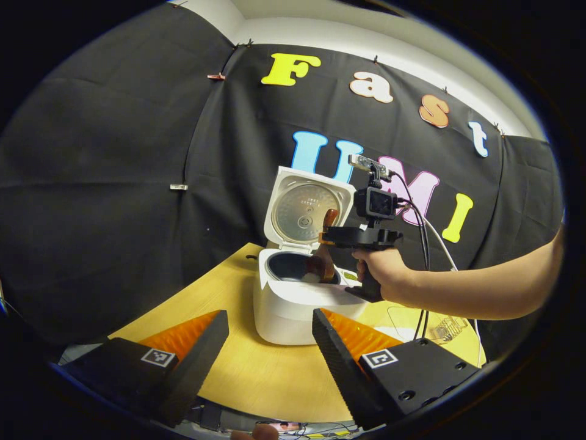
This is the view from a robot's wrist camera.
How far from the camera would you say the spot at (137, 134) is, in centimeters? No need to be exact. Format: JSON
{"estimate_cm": 48}
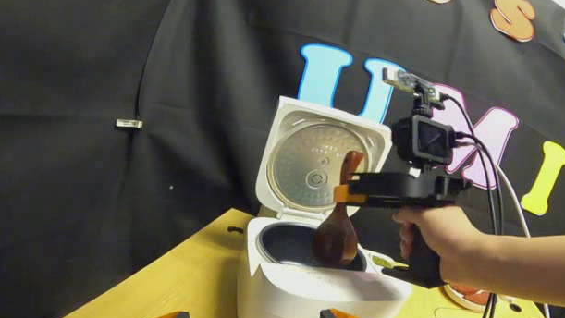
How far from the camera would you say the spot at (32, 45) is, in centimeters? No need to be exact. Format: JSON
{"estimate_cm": 45}
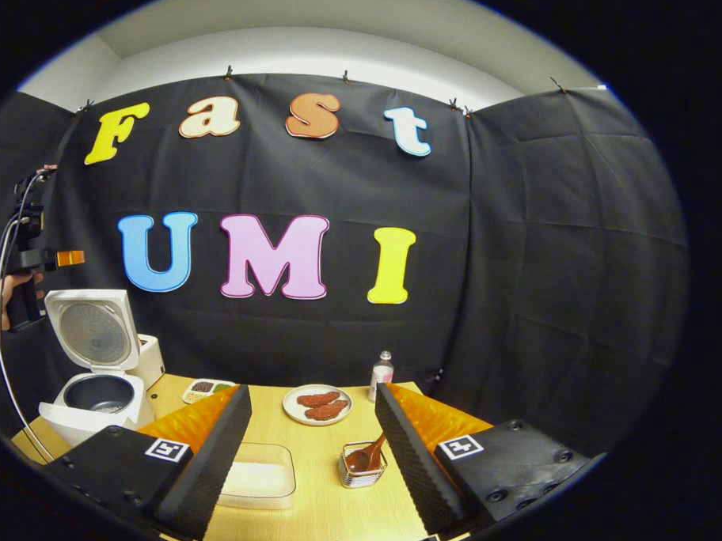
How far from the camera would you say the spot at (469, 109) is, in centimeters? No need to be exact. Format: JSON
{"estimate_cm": 102}
